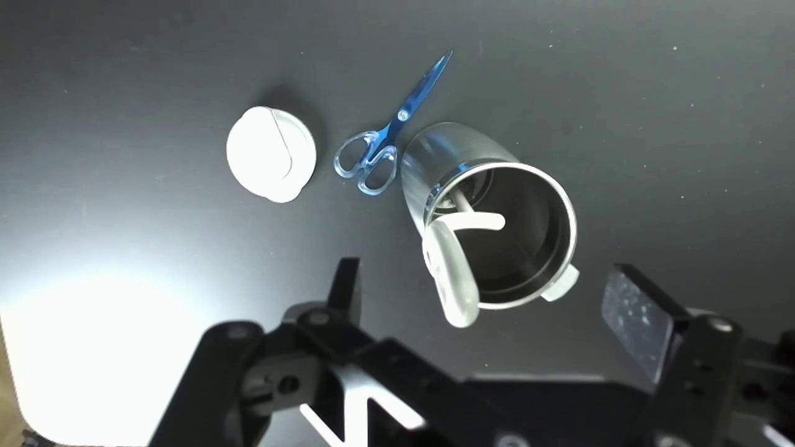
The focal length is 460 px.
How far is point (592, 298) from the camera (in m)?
0.520
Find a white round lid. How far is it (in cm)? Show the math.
Location: (271, 156)
Opposite edges: (232, 127), (309, 178)
Size in pixels = √((309 - 232)² + (178 - 127)²) = 92 px
Real size ≈ 8.9 cm
Depth = focal length × real size / size in pixels = 460 × 8.9 / 92 = 44.5 cm
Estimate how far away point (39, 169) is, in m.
0.463
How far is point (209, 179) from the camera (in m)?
0.470
